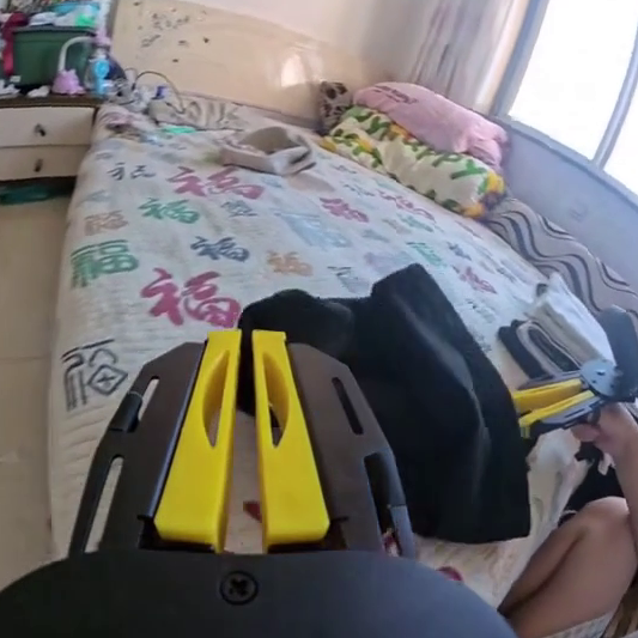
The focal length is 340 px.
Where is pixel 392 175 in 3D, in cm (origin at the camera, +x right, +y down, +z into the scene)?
(39.0, -71.5, 161.7)

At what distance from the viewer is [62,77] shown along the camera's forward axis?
1024 mm

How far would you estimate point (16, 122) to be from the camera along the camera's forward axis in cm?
94.1

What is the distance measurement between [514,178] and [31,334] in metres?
2.410

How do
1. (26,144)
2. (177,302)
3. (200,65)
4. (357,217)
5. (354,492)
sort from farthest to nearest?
(200,65) > (26,144) > (357,217) > (177,302) > (354,492)

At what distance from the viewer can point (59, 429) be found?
8.86 inches

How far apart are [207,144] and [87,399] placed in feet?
3.411

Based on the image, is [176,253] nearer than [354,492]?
No

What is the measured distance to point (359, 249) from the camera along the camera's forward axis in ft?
2.289

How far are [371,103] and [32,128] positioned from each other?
73.82 inches

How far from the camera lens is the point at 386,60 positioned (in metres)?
2.213

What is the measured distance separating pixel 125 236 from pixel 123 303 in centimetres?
17.4

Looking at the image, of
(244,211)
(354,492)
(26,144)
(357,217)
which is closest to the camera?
(354,492)

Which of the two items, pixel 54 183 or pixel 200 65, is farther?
pixel 200 65

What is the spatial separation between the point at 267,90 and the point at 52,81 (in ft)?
4.489

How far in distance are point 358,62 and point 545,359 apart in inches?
100.26

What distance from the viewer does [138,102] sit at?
3.852 feet

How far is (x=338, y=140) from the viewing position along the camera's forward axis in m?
1.651

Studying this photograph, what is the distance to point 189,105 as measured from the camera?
133.0cm

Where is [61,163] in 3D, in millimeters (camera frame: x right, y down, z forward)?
(-1205, -780, 1198)

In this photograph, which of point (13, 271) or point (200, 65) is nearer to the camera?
point (13, 271)

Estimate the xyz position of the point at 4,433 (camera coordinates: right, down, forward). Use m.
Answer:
(-0.726, 0.280, 0.527)

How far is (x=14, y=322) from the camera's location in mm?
747
